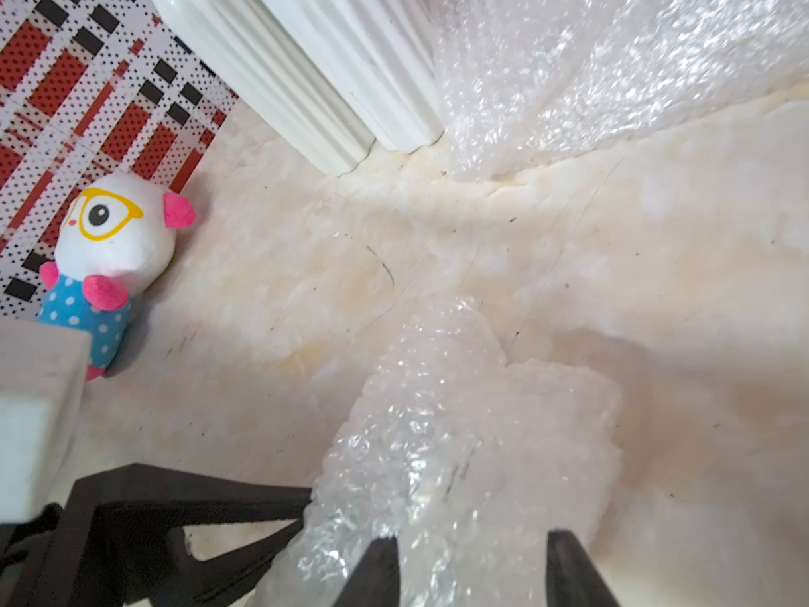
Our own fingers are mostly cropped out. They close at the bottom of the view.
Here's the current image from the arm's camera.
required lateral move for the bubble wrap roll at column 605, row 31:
right
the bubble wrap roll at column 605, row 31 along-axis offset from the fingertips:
199 millimetres
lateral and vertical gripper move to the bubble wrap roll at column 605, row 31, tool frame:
68 millimetres to the right; 109 millimetres up
